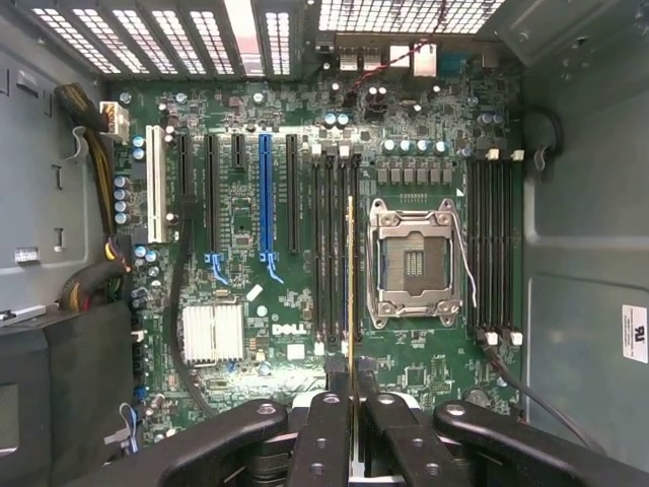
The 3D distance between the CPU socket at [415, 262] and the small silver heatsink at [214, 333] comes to 6.5 in.
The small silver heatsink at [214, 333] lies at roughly 12.0 in from the camera.
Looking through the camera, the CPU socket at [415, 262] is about 12.5 in away.
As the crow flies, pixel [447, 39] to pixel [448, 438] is 10.9 in.
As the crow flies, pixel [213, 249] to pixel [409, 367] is 7.2 in.
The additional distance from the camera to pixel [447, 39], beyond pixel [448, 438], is 7.4 in.
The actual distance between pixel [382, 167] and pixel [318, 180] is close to 2.0 in.
